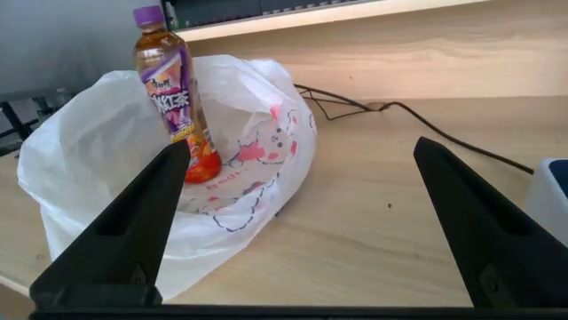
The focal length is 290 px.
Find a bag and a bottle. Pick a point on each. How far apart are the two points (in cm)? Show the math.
Bag: pixel (80, 169), depth: about 33.7 cm
Bottle: pixel (172, 98), depth: about 35.9 cm
Difference across the image: about 13.3 cm
Depth difference = 35.9 - 33.7 = 2.2 cm
Straight-line distance = sqrt(difference across the image^2 + depth difference^2) = sqrt(13.3^2 + 2.2^2) = 13.5 cm
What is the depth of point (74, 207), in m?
0.292
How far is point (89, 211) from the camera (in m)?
0.295
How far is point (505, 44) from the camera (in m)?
0.460
